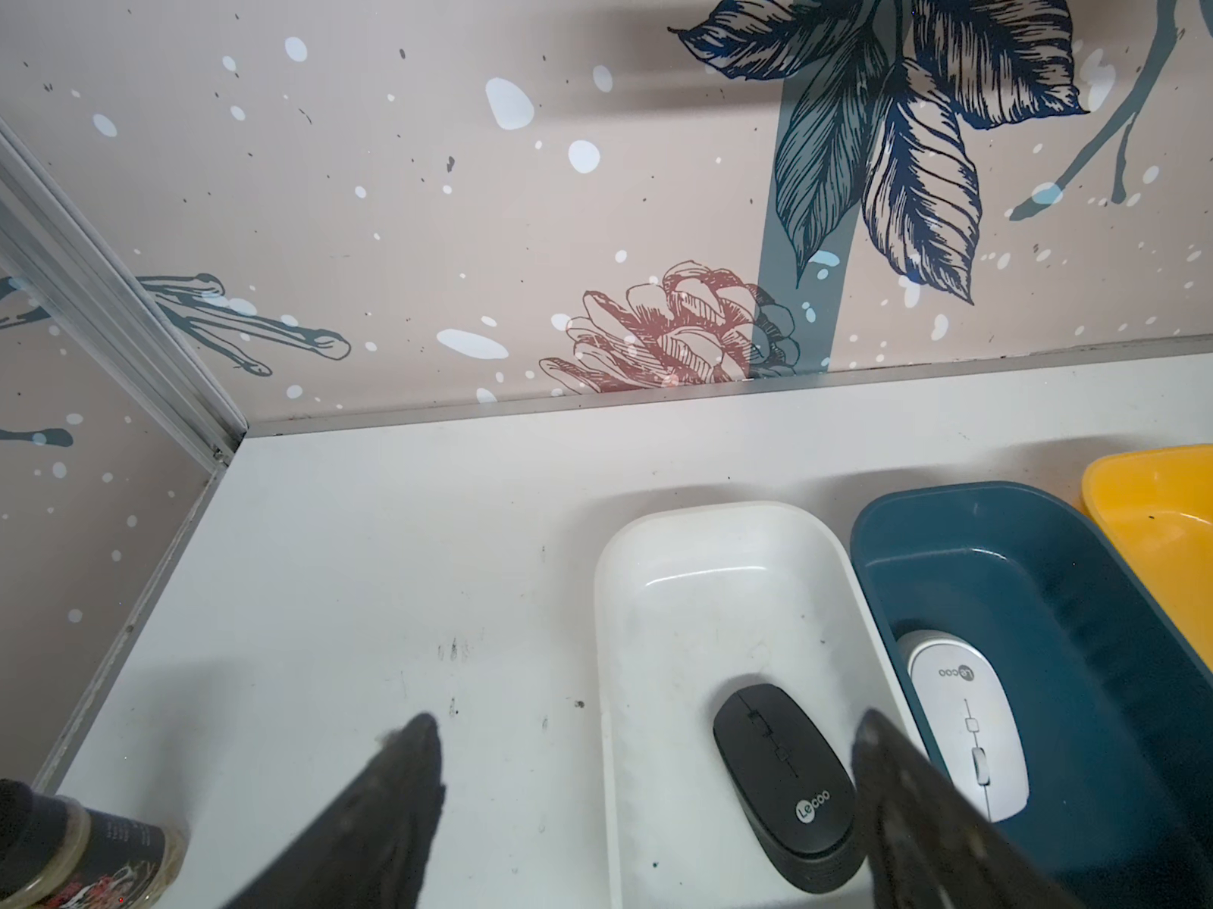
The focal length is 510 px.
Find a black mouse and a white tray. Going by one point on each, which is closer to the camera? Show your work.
Black mouse: pixel (791, 781), depth ~ 28.0 cm
White tray: pixel (731, 601), depth ~ 37.5 cm
Comparison: 28.0 < 37.5
Closer: black mouse
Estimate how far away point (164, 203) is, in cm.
38.6
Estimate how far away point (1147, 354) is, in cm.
54.8
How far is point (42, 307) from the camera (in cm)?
38.5
